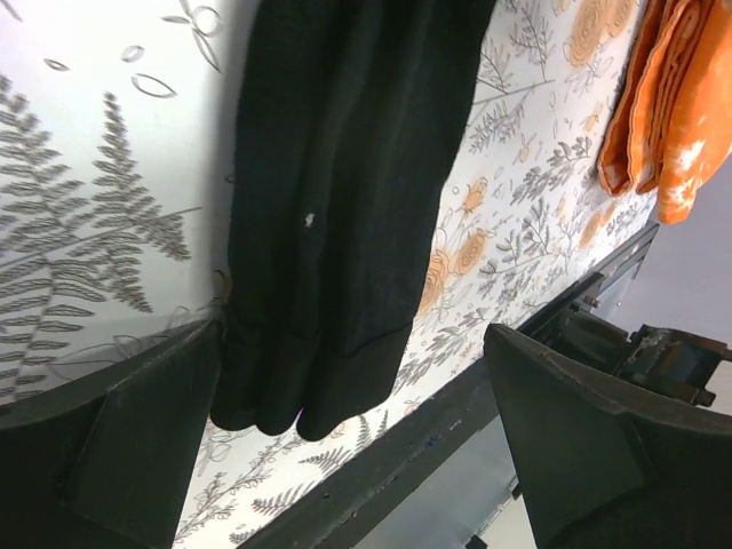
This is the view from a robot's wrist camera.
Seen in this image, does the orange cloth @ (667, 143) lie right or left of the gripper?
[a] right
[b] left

a

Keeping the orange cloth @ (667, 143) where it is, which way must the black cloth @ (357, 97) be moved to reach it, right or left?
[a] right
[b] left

a

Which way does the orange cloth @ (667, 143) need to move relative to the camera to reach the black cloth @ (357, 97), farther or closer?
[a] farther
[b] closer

b

